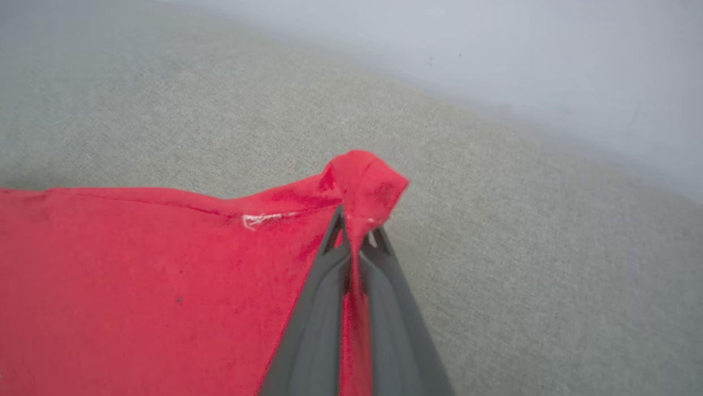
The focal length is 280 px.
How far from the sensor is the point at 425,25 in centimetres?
38.2

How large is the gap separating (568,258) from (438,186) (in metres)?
0.109

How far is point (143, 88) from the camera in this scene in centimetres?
29.3

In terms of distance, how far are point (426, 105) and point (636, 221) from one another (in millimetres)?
212

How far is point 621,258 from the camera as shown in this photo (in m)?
0.206

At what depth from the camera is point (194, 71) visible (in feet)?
1.019

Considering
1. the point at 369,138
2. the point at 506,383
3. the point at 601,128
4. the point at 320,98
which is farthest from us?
the point at 601,128

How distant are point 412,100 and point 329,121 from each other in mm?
98

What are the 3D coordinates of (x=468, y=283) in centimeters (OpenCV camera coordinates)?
(8.0, 5.9, 19.1)

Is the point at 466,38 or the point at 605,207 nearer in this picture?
the point at 605,207

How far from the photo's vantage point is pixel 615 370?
16.8cm

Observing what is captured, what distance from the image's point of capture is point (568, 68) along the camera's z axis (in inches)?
13.13

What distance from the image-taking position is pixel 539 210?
22.5 cm

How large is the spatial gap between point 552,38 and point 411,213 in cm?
29.6

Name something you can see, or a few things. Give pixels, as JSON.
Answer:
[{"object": "garment", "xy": [161, 266]}]

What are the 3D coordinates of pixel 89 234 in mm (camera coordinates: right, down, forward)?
(-191, 27, 196)

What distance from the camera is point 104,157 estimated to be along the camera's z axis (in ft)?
0.798

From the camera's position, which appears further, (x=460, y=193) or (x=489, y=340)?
(x=460, y=193)
